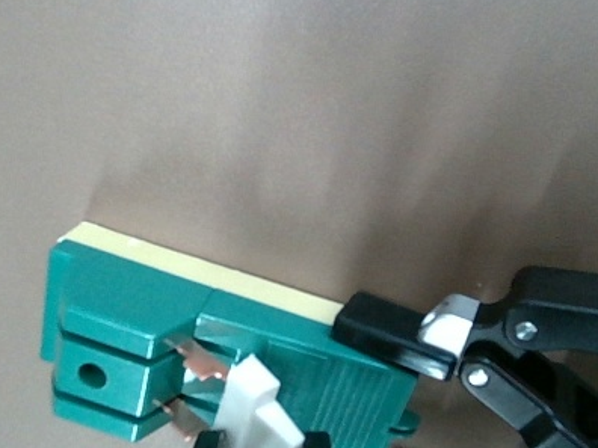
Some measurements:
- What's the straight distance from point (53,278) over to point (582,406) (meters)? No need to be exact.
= 0.16
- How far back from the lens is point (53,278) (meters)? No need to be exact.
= 0.18
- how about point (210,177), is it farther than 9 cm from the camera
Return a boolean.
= True
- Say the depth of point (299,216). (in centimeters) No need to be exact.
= 18
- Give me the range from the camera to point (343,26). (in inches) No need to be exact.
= 6
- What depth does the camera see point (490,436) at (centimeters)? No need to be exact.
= 20
